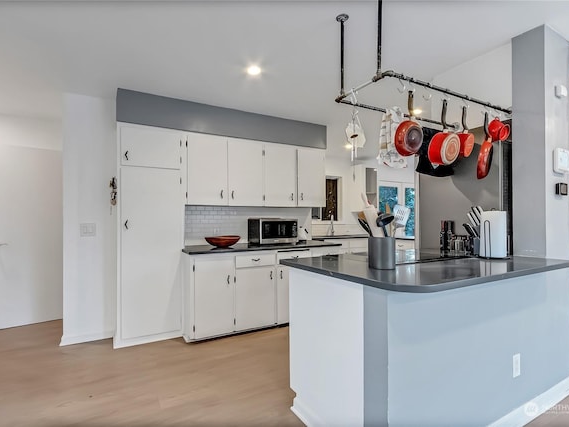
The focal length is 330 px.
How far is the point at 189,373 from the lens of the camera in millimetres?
2447

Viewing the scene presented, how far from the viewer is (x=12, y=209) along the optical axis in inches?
139

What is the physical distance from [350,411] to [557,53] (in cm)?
254

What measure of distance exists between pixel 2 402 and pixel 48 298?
192 centimetres

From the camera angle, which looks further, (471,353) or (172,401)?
(172,401)

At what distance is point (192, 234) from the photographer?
3617mm

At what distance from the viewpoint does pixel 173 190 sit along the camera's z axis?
10.6 ft

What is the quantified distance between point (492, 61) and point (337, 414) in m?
2.56

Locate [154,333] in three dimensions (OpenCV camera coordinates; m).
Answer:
(-1.24, 1.14, 3.10)

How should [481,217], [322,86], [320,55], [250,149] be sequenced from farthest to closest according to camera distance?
[250,149] → [322,86] → [320,55] → [481,217]

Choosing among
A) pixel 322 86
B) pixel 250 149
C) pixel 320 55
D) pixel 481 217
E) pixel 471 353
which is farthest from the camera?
pixel 250 149

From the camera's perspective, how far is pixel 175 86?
9.69 feet

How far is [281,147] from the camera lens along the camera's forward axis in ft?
12.8

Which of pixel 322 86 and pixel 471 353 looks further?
pixel 322 86

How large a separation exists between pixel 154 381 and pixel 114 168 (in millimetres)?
2052

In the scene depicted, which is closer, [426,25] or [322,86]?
[426,25]

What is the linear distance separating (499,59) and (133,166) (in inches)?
121

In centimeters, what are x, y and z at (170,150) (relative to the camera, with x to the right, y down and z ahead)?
(-113, -62, 322)

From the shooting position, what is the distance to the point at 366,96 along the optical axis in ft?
10.7

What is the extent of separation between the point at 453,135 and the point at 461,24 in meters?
0.71

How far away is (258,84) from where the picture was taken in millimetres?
2935

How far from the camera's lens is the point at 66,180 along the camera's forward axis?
3.05 m

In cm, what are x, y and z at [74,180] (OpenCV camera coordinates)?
(-200, -31, 309)
